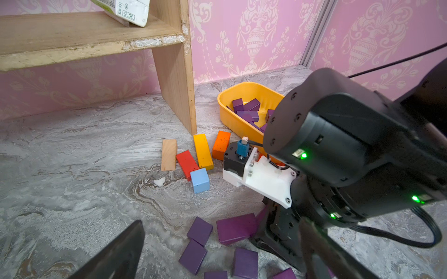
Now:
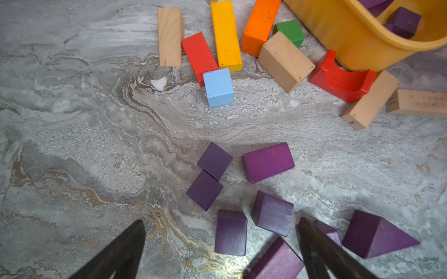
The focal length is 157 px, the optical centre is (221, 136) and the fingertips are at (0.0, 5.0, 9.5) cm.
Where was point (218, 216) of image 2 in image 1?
[204, 277]
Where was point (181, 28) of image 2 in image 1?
[176, 148]
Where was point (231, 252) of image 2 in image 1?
out of view
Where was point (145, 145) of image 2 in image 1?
[146, 228]
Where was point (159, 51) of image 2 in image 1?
[161, 161]
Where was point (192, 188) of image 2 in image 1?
[183, 256]
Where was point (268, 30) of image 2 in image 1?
[225, 146]
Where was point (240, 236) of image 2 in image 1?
out of view
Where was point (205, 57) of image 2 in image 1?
[190, 163]
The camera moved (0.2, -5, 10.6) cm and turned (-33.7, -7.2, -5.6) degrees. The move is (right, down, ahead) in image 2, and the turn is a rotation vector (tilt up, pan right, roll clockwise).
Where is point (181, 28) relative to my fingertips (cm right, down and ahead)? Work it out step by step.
Same point in image 1: (176, 148)
Lens distortion: small, but non-square pixels can throw off triangulation
Estimated depth ≈ 20.8 cm
Right of the camera ≈ -5.3 cm
Down from the camera ≈ -13.5 cm
Offset = (right, down, depth) - fingertips = (-5.3, -13.5, 20.8) - (0.0, 5.0, 9.5) = (-5.3, -18.5, 11.3) cm
Would closing now pinch that exact spot? no
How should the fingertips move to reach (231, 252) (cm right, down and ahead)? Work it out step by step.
Same point in image 1: out of view, so can't triangulate
Estimated depth ≈ 14.6 cm
Right of the camera ≈ 0.9 cm
Down from the camera ≈ 10.1 cm
Offset = (right, down, depth) - fingertips = (0.9, 10.1, 14.6) - (0.0, 5.0, 9.5) = (0.9, 5.1, 5.1) cm
Would closing now pinch that exact spot? no
